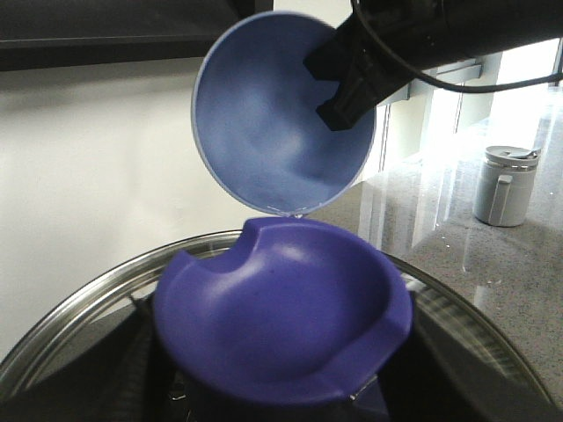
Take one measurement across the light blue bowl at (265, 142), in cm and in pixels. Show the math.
True span ~ 14.3 cm
Edge pixels: (236, 25), (322, 205)
Apparent span = sqrt((322 - 236)**2 + (205 - 25)**2) = 199 px
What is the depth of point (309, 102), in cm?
35.8
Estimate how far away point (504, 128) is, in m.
1.352
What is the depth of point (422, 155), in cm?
110.8
